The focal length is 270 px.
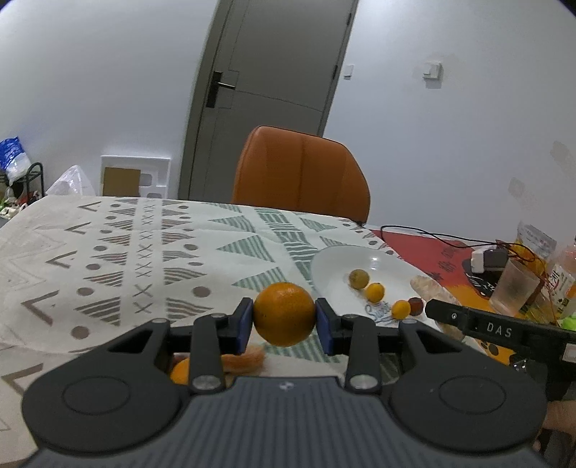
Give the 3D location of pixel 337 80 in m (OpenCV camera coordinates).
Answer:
(0.357, -1.101, 1.579)

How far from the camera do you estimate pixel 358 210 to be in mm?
878

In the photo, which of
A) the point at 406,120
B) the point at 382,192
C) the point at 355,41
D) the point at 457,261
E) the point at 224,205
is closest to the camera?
the point at 224,205

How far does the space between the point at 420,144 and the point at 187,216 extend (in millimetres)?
1014

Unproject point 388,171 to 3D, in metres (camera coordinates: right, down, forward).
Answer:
(0.496, -0.332, 1.194)

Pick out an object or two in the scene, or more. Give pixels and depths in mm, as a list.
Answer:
- small orange kumquat-like fruits (374, 292): 323 mm
- round orange tangerine (284, 313): 132 mm
- patterned white-and-green tablecloth (108, 259): 270 mm

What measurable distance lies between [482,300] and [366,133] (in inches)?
45.51

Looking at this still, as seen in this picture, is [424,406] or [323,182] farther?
[323,182]

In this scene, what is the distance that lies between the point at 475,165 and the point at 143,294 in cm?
102.0

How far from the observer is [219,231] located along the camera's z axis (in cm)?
40.7

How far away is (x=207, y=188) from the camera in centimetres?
167.1

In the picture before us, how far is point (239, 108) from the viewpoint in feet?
4.91

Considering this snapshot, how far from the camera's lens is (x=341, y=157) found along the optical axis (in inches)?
34.21

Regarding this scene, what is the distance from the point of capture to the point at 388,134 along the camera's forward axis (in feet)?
3.89

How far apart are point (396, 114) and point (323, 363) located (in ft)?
4.12

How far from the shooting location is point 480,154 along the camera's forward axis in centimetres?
72.9

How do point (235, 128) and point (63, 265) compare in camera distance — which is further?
point (235, 128)

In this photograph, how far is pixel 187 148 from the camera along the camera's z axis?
4.951 ft
